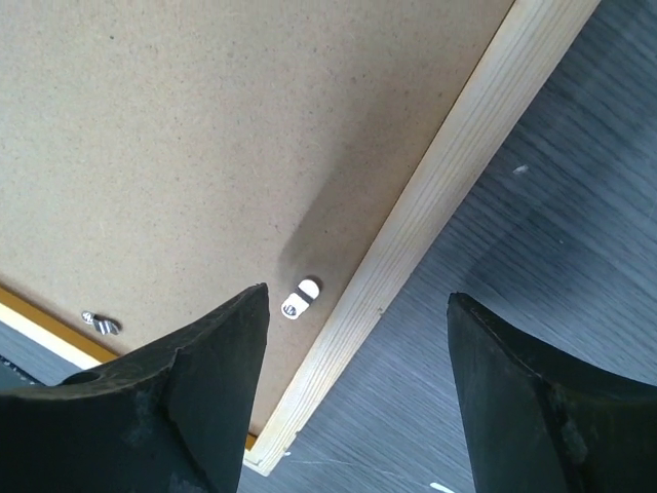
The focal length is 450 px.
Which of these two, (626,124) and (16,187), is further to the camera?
(16,187)

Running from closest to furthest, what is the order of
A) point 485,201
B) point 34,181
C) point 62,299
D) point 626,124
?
point 626,124, point 485,201, point 34,181, point 62,299

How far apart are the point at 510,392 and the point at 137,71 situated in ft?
0.47

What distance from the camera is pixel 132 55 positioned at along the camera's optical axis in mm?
144

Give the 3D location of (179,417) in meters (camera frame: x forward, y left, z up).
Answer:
(0.081, 0.026, -0.031)

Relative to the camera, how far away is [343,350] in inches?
6.40

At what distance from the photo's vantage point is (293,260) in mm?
164

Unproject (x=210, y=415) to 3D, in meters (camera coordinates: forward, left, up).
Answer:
(0.097, 0.025, -0.036)

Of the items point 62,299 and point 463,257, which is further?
point 62,299

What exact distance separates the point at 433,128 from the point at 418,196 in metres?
0.02

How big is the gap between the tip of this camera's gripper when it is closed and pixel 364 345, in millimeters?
40

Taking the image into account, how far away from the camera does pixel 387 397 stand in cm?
19.3

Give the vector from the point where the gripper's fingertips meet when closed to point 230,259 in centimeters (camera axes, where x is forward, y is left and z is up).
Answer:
(2.6, 4.6, 1.2)

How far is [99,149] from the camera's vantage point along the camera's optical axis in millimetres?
170

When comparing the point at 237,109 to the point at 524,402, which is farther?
the point at 237,109

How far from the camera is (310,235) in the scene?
0.513ft

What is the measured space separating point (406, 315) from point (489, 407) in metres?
0.07

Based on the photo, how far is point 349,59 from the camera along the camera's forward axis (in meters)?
0.12

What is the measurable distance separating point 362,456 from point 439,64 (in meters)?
0.19

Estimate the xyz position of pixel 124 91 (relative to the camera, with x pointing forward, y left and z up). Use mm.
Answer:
(153, 67, 51)

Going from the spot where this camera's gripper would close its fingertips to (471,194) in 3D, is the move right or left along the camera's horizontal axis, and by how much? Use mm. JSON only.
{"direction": "right", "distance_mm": 36}

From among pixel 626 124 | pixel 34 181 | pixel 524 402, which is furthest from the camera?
pixel 34 181

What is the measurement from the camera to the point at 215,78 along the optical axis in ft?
0.45

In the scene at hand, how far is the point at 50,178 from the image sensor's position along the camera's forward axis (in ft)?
0.62

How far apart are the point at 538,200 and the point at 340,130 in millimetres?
63

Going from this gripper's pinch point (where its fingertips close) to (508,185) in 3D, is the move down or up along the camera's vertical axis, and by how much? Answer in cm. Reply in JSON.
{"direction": "up", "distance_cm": 3.6}

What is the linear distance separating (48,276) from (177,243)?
0.09m
